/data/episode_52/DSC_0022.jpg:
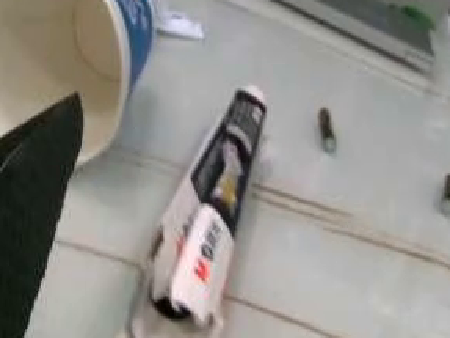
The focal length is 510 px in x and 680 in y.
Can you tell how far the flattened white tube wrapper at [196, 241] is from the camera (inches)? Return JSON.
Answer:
{"result_in": 9.1}
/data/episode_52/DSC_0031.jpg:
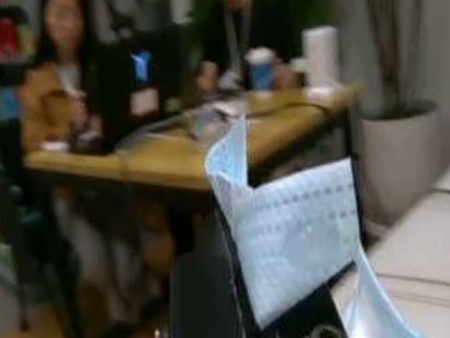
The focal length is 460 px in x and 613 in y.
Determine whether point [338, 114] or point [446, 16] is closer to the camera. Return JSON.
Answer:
{"result": "point [338, 114]"}
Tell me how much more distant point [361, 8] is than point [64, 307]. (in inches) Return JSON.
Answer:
{"result_in": 36.7}
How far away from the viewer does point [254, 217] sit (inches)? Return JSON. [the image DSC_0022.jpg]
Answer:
{"result_in": 12.0}
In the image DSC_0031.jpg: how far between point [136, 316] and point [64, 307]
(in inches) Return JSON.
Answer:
{"result_in": 13.3}
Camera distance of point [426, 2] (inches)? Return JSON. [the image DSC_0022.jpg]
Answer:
{"result_in": 92.9}
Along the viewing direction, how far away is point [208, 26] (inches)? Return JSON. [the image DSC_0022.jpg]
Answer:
{"result_in": 20.4}
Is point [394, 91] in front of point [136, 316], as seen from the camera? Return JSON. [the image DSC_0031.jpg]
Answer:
{"result": false}
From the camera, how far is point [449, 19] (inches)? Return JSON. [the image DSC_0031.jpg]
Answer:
{"result_in": 95.7}
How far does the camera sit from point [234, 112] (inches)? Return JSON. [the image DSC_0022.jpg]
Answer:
{"result_in": 12.7}
